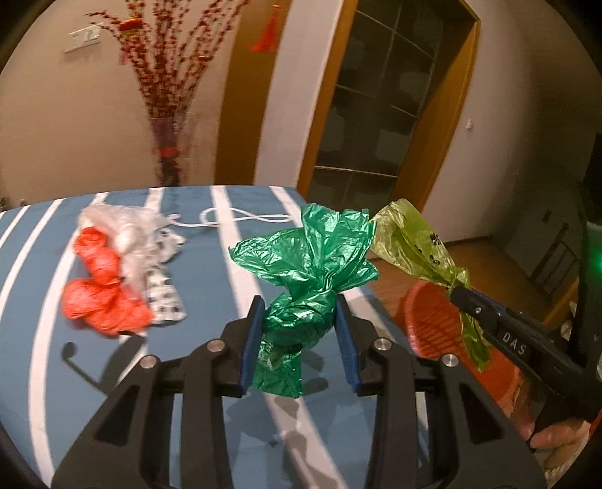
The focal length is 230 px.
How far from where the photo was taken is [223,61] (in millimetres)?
556

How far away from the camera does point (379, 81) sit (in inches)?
41.52

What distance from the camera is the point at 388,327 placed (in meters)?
0.257

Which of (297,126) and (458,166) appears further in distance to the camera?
(458,166)

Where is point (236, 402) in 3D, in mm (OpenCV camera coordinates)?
(-53, 131, 155)

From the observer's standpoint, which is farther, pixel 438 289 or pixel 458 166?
pixel 458 166

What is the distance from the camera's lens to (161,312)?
192 millimetres

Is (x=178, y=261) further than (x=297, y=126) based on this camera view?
No

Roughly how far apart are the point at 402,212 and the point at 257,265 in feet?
0.513

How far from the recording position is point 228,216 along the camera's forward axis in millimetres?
369

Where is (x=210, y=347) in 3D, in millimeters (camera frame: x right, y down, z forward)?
(-32, 36, 72)

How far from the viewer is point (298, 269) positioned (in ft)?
0.408

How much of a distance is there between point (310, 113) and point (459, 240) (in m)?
2.368

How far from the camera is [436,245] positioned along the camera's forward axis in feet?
0.652

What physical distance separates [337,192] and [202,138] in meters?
0.981

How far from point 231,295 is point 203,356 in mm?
185

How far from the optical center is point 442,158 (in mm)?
1233

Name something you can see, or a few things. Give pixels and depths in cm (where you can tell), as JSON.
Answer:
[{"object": "white cord", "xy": [247, 215]}, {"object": "clear plastic bag", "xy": [132, 233]}, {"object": "small patterned wrapper", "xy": [166, 301], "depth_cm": 20.1}, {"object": "striped tabletop", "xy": [211, 263], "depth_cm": 27.6}, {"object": "crumpled orange-red bag", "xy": [102, 290]}]
